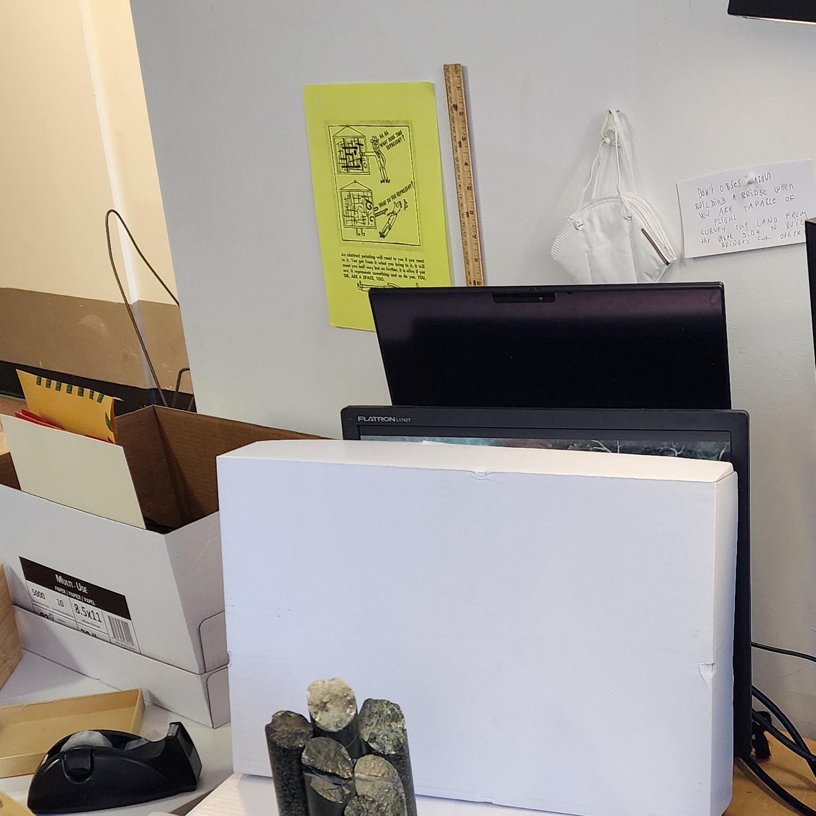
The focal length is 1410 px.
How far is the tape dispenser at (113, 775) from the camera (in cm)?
135.5
